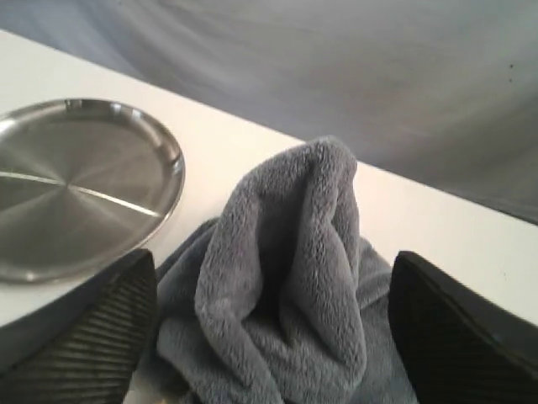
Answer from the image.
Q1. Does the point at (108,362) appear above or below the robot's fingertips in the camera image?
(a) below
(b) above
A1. a

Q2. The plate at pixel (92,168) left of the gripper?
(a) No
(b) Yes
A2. b

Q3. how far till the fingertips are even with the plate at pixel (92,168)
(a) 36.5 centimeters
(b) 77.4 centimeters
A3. a

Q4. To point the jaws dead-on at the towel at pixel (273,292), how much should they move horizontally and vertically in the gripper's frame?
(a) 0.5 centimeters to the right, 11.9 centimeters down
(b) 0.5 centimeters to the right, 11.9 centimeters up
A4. a

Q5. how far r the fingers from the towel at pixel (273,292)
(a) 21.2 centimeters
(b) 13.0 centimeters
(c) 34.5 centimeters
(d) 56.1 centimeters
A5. a

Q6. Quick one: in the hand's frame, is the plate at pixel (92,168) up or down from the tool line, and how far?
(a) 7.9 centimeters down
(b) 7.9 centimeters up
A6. a

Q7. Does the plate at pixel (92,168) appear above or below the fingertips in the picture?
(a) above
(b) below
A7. a

